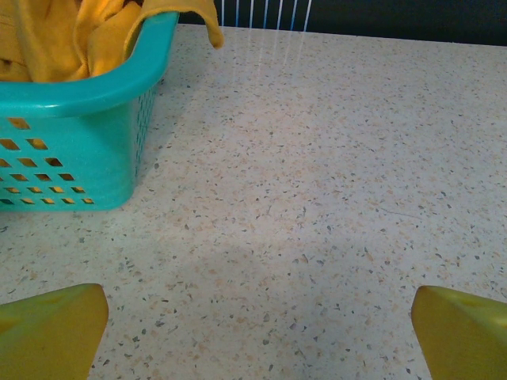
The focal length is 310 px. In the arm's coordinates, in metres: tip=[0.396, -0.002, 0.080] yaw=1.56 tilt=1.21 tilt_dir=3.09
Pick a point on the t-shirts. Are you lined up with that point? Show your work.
T-shirts: at (71, 32)
Spot straight below the gripper: (242, 360)
Error right in the picture ≈ -0.107 m
Error up in the picture ≈ 0.139 m
Picture right, in the arm's axes = (cos(yaw), sin(yaw)) = (cos(1.56), sin(1.56)) = (0.011, 1.000)
Picture up, in the arm's axes = (-sin(yaw), cos(yaw)) = (-1.000, 0.011)
Move = error right × picture right + error up × picture up = -0.107 × (0.011, 1.000) + 0.139 × (-1.000, 0.011) = (-0.140, -0.105) m
Target = tip + move = (0.396, -0.002) + (-0.140, -0.105) = (0.256, -0.107) m
Length of the move = √((-0.140)² + (-0.105)²) = 0.175 m
Lined up (within 0.02 m)? 0.175 ≥ 0.02, so no
